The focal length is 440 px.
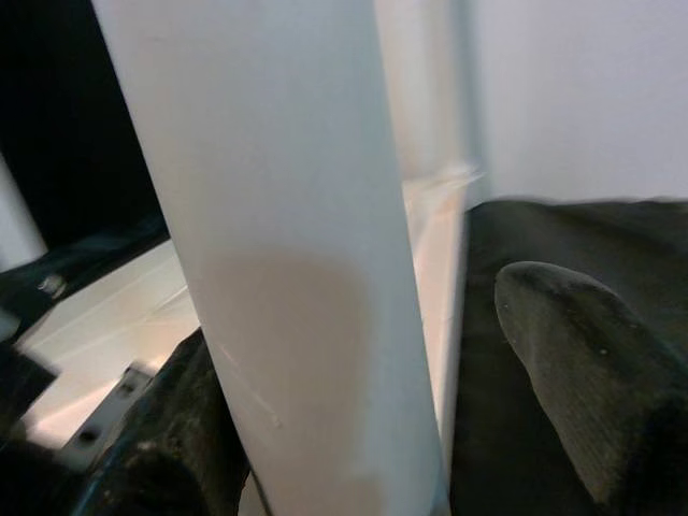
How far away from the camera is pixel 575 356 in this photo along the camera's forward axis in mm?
67

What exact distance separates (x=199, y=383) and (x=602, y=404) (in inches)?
2.25

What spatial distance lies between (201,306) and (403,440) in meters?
0.037

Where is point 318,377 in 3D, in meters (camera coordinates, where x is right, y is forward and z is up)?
(-0.004, 0.062, -0.018)

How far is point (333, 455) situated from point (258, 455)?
0.011 m

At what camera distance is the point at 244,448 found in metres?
0.064

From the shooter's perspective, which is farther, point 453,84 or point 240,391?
point 453,84

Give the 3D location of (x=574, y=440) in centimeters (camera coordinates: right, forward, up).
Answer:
(3.7, 7.0, -3.0)

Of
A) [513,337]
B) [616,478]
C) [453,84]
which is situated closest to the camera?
[616,478]

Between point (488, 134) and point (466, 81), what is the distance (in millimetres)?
72

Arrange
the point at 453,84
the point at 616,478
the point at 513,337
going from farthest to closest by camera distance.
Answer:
the point at 453,84, the point at 513,337, the point at 616,478

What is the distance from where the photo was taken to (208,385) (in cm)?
6.1

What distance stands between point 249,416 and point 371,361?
19 millimetres

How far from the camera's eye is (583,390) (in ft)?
0.214

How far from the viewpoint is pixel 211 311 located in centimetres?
6.1

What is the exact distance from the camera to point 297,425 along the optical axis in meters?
0.063

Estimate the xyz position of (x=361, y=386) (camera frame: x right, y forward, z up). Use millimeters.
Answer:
(2, 63, -19)

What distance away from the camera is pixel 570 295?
0.076 meters

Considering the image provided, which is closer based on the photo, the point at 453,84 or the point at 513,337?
the point at 513,337

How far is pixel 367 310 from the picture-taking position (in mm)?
63

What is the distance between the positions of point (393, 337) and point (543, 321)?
0.029m

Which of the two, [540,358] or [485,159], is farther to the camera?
[485,159]

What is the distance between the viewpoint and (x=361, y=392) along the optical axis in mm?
63
